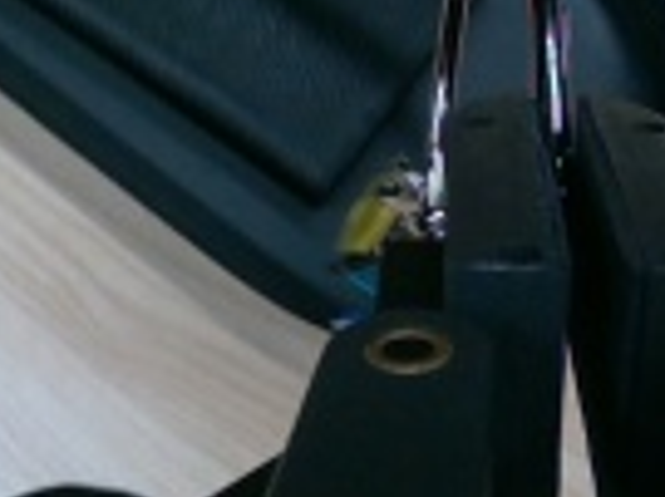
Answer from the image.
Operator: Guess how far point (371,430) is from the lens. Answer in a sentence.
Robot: Point (371,430) sits 68 millimetres from the camera.
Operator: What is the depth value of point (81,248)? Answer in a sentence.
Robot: The camera depth at point (81,248) is 330 millimetres.
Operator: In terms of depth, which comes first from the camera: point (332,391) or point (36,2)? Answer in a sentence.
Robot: Of point (332,391) and point (36,2), the lower depth value goes to point (332,391).
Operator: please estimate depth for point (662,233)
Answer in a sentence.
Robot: From where the picture was taken, point (662,233) is about 82 millimetres away.
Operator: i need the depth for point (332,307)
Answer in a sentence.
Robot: In this image, the depth of point (332,307) is roughly 324 millimetres.
